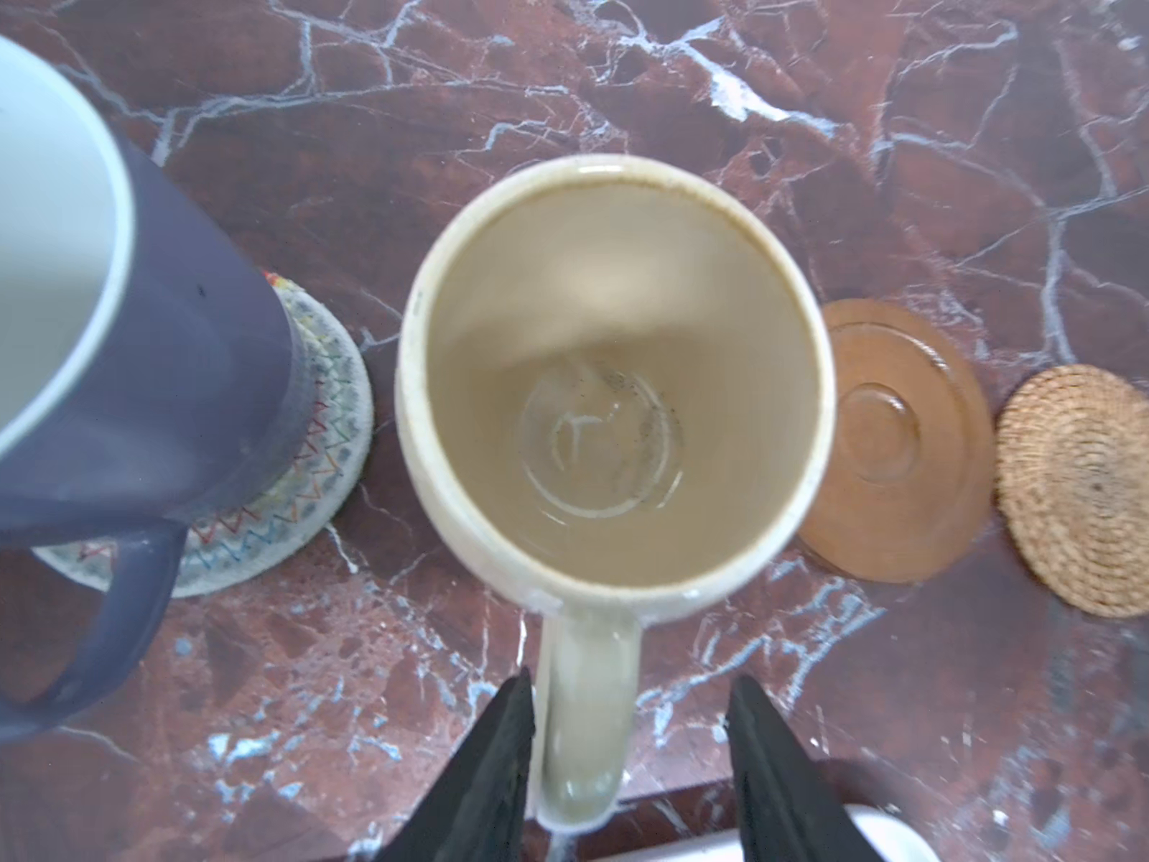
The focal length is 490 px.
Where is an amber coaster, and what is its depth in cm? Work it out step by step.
Pixel: (903, 504)
Opposite edges: (888, 581), (916, 315)
Span in pixels = sqrt((916 - 888)**2 + (581 - 315)**2) = 267 px
True span ~ 10.7 cm
Depth = focal length * true span / span in pixels = 490 * 10.7 / 267 = 19.6 cm
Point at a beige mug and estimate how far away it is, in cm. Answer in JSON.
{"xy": [615, 405], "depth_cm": 17.5}
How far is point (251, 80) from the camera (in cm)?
18.9
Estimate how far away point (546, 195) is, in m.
0.099
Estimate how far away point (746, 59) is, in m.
0.235
